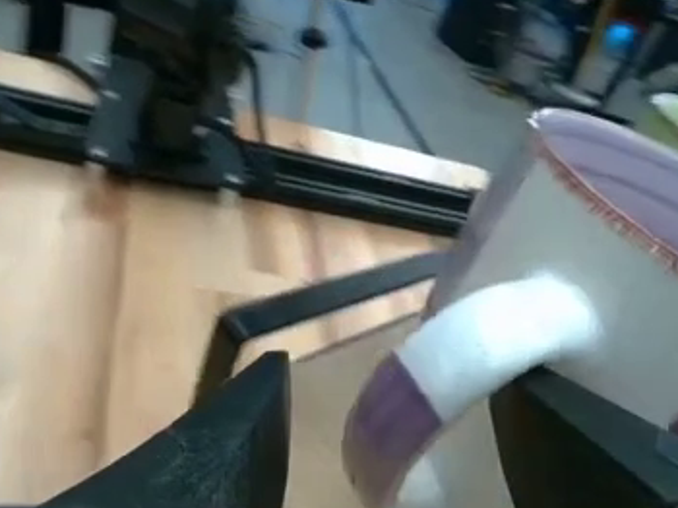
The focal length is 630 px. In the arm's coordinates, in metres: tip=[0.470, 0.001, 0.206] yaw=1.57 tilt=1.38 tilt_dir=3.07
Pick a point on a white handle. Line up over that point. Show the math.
White handle: pixel (500, 332)
Spot straight below the gripper: below the picture
Offset right in the picture ≈ 0.008 m
Offset up in the picture ≈ -0.008 m (measured in the arm's xy plane; from this camera angle, the point appears above the landing spot)
Picture right, in the arm's axes = (cos(yaw), sin(yaw)) = (cos(1.57), sin(1.57)) = (0.001, 1.000)
Picture up, in the arm's axes = (-sin(yaw), cos(yaw)) = (-1.000, 0.001)
Move = offset right × picture right + offset up × picture up = 0.008 × (0.001, 1.000) + (-0.008) × (-1.000, 0.001) = (0.008, 0.008) m
Goal = tip + move = (0.470, 0.001) + (0.008, 0.008) = (0.478, 0.009) m
Length of the move = √(0.008² + 0.008²) = 0.011 m
Lined up before the move (within 0.02 m)? 0.011 < 0.02, so yes
